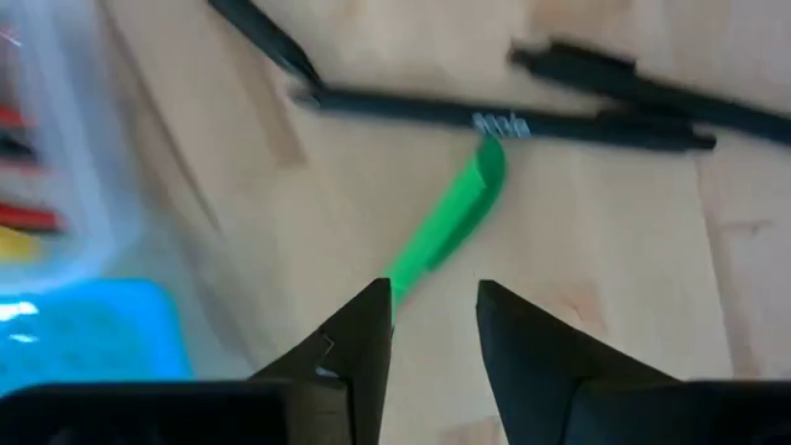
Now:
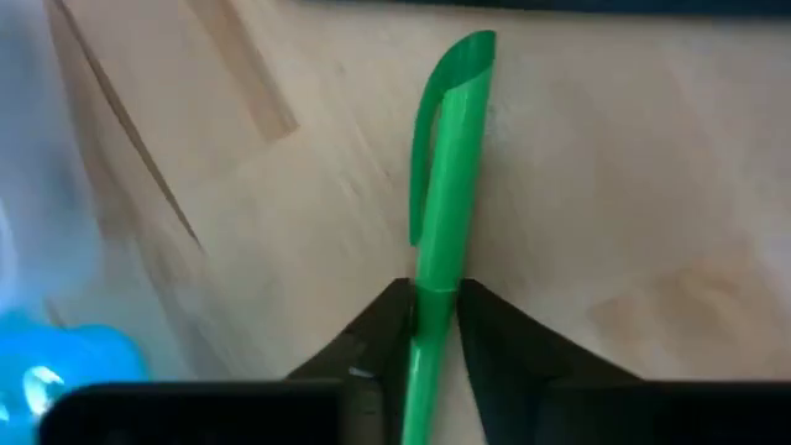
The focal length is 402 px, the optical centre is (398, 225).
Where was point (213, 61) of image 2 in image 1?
[243, 98]
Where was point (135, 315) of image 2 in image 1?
[164, 272]
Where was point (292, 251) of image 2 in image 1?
[289, 243]
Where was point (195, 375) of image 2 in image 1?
[209, 318]
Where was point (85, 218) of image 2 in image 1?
[133, 200]
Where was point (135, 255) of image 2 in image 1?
[168, 230]
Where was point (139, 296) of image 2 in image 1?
[169, 259]
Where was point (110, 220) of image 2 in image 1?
[149, 202]
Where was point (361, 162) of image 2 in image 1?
[346, 191]
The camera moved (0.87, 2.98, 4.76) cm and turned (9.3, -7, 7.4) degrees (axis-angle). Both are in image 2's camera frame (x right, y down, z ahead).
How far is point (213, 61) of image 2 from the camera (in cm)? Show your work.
Match in image 1: (243, 98)
Lens distortion: small
With the camera's turn undone = (243, 98) rotated by (-9.3, 7, -7.4) degrees = (291, 186)
Shift in y = 186 - 61 = 125 px
Pixels from centre = 186 - 225 = -39 px
Depth = (focal length * move down - pixels from centre * move ahead) / shift = (402 * 2.98 - (-39) * 4.76) / 125 = (1197.96 - (-185.64)) / 125 = 1383.6 / 125 = 11.1 cm
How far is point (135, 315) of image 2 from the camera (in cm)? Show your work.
Match in image 1: (164, 272)
Lens distortion: small
With the camera's turn undone = (164, 272) rotated by (-9.3, 7, -7.4) degrees = (230, 361)
Shift in x = 230 - 135 = 95 px
Pixels from centre = 230 - 398 = -168 px
Depth = (focal length * move right - pixels from centre * move ahead) / shift = (402 * 0.87 - (-168) * 4.76) / 95 = (349.74 - (-799.68)) / 95 = 1149.42 / 95 = 12.1 cm
